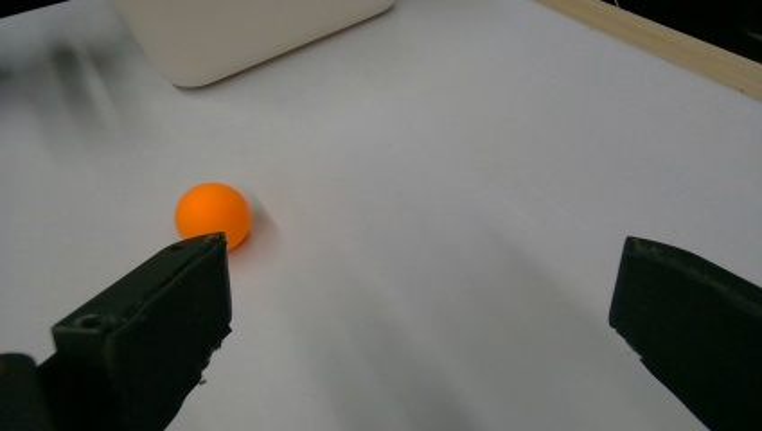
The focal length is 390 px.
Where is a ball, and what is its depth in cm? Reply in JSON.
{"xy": [214, 214], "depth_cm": 21.0}
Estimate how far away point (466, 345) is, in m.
0.19
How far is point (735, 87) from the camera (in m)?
0.29
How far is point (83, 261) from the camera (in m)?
0.23
